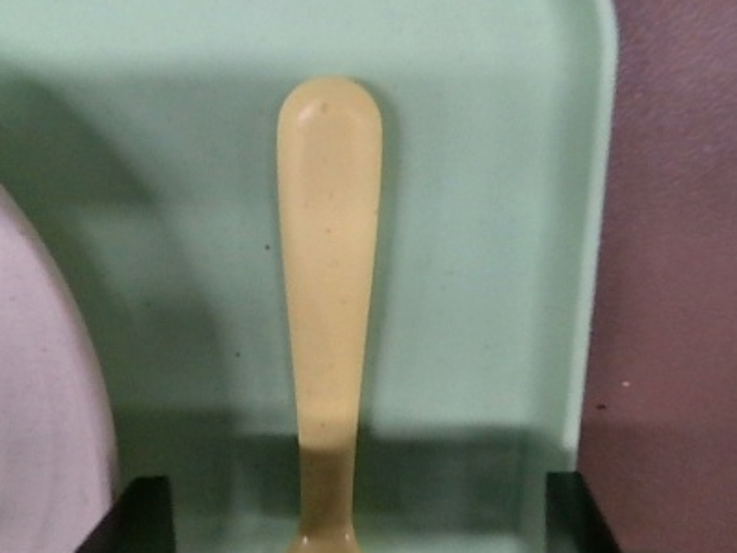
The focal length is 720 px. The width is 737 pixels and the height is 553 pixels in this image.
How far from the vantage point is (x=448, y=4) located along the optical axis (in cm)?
14.0

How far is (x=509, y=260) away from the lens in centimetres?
15.1

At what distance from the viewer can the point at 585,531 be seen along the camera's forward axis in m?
0.127

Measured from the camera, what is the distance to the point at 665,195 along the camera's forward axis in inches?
5.86

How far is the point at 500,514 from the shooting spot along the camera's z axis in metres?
0.166

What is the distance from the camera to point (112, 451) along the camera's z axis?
0.165 m

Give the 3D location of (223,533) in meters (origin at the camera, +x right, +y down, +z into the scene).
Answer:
(-0.034, 0.061, 0.175)

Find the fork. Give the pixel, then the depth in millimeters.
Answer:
[329, 288], 149 millimeters

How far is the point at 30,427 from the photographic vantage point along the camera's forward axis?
17.4cm

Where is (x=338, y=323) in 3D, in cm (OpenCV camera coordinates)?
(-0.6, 1.0, 15.2)

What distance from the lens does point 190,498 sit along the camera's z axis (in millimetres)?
174

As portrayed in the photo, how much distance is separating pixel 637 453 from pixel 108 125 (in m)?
0.138

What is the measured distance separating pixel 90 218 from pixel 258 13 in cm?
5.8

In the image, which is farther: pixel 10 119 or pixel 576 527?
pixel 10 119

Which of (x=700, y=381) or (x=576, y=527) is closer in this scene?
(x=576, y=527)

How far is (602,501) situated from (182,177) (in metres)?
0.119

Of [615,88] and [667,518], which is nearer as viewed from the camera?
[615,88]

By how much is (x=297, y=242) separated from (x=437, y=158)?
3.3 cm
